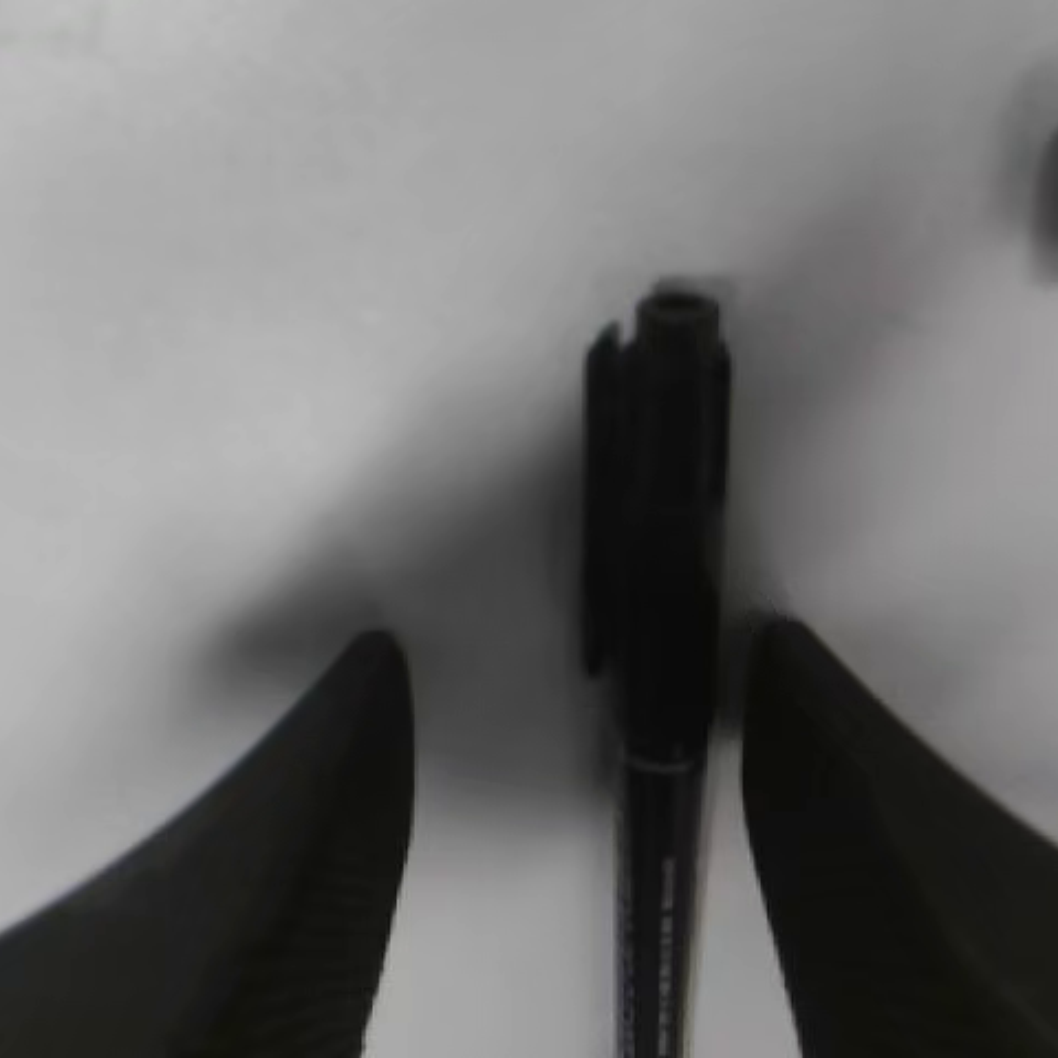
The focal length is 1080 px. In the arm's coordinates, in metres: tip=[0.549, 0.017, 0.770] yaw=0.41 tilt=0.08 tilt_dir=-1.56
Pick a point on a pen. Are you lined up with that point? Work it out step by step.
Pen: pixel (660, 386)
Spot straight below the gripper: (582, 701)
Offset right in the picture ≈ 0.007 m
Offset up in the picture ≈ 0.042 m
Picture right, in the arm's axes = (cos(yaw), sin(yaw)) = (cos(0.41), sin(0.41)) = (0.917, 0.399)
Picture up, in the arm's axes = (-sin(yaw), cos(yaw)) = (-0.399, 0.917)
Move = offset right * picture right + offset up * picture up = 0.007 * (0.917, 0.399) + 0.042 * (-0.399, 0.917) = (-0.010, 0.041) m
Goal = tip + move = (0.549, 0.017) + (-0.010, 0.041) = (0.539, 0.058) m
Distance to move = sqrt((-0.010)^2 + 0.041^2) = 0.042 m
Lined up (within 0.02 m)? 0.042 >= 0.02, so no
